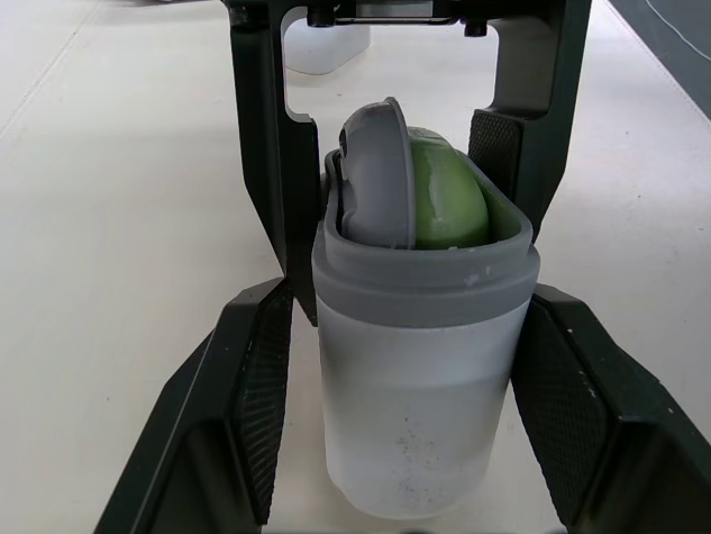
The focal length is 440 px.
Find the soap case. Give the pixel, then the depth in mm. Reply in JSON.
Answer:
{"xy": [418, 369], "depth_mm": 75}

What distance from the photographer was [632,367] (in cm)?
6.4

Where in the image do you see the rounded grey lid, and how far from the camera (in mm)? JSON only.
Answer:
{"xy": [379, 165], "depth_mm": 77}

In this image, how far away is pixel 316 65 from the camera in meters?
0.278

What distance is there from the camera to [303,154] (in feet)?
0.292

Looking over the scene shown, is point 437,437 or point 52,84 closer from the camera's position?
point 437,437

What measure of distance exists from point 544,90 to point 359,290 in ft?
0.188

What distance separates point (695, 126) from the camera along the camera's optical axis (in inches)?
9.94

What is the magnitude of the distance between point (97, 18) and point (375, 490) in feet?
1.343

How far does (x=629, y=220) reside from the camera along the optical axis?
201 mm

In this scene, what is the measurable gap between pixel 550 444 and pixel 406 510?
0.120ft

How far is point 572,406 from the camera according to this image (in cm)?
6.6

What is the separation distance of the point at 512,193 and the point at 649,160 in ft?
0.618

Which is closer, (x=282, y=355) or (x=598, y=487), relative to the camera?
(x=598, y=487)

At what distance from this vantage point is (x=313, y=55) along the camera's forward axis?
0.907 feet

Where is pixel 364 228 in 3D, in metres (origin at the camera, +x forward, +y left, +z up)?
(0.076, -0.002, 0.007)

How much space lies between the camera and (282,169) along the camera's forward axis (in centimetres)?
8.8

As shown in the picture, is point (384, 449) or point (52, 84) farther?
point (52, 84)

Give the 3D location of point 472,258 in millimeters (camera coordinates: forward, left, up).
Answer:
(68, -18, 1)
